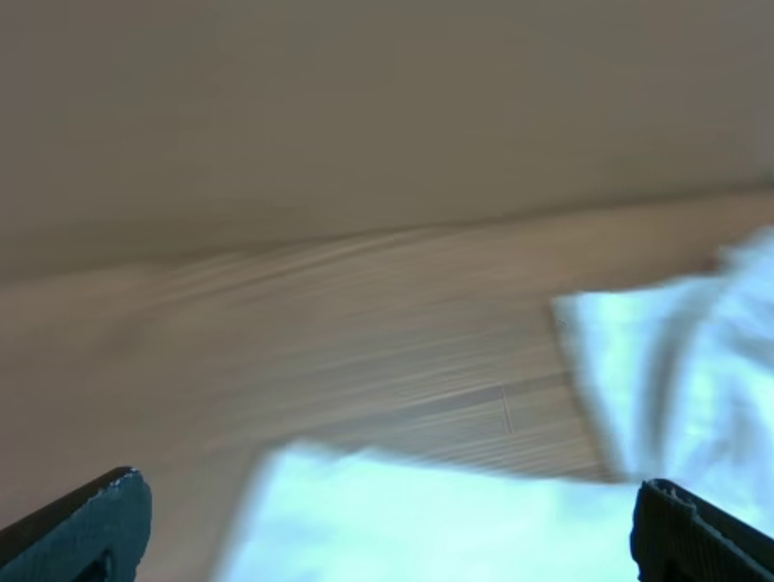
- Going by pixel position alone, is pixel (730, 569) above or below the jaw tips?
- Below.
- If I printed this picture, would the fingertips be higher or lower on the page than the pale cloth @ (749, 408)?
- Lower.
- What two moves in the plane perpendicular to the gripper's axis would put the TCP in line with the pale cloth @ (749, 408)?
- 27.2cm to the right, 18.3cm down.
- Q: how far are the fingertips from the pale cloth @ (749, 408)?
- 42.6cm.
